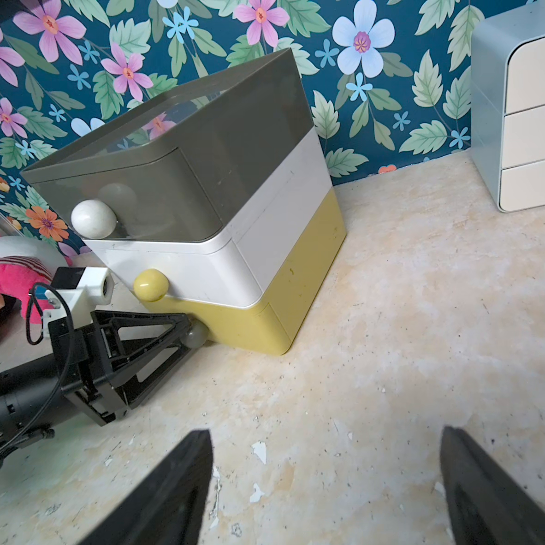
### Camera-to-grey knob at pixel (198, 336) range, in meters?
The grey knob at pixel (198, 336) sits about 0.32 meters away.

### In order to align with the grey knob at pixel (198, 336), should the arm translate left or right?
Going by the photo, left.

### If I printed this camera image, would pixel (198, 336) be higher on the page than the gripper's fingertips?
Yes.

